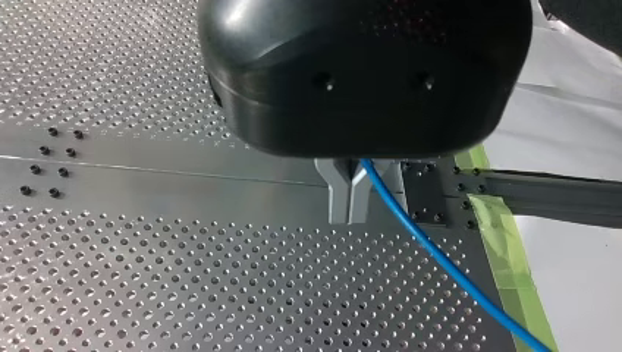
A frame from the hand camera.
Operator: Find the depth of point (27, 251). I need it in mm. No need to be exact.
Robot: 460 mm
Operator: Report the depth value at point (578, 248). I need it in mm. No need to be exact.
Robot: 581 mm
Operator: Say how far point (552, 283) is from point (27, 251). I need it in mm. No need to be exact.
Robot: 592 mm
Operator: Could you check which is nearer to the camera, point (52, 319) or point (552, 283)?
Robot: point (52, 319)
